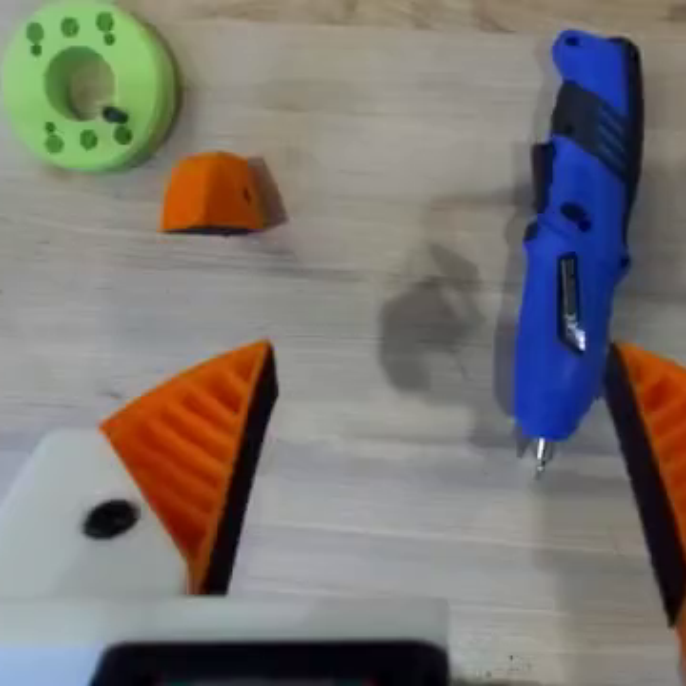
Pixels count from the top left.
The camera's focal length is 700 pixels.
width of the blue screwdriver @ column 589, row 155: 5 centimetres
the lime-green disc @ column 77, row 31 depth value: 37 centimetres
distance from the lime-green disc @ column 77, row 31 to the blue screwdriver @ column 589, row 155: 27 centimetres
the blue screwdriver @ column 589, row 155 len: 20 centimetres
